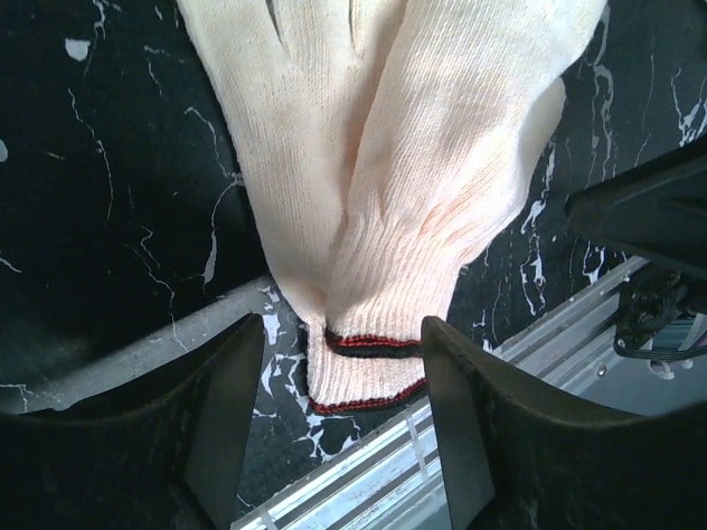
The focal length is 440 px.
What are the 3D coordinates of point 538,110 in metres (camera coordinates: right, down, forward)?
(0.091, -0.076, 0.216)

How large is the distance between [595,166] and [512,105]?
0.14m

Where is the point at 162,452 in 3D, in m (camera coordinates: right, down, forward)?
(-0.030, 0.029, 0.067)

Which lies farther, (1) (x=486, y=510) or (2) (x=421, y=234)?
(2) (x=421, y=234)

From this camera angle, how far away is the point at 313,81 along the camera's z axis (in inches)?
5.90

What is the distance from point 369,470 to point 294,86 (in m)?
0.20

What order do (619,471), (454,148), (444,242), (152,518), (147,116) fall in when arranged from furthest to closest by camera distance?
(444,242), (454,148), (147,116), (152,518), (619,471)

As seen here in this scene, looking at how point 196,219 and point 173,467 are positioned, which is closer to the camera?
point 173,467

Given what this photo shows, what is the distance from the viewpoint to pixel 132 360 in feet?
0.49

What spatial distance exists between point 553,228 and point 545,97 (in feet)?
0.26

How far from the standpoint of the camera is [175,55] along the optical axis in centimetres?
12.9

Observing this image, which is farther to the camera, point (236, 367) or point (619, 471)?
point (236, 367)

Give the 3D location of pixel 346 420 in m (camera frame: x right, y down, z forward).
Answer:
(-0.004, 0.078, 0.217)

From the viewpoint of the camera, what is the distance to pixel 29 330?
0.428ft

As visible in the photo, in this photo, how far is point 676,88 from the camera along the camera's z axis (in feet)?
0.94

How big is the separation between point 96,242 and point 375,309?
9.5 cm

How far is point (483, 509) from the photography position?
3.18 inches

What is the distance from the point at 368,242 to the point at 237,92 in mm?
66

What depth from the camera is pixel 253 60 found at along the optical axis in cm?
13.6

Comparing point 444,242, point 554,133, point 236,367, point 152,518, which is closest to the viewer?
point 152,518

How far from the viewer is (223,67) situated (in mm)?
132

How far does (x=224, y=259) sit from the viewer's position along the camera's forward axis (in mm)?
157

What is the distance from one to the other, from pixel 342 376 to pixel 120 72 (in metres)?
0.14
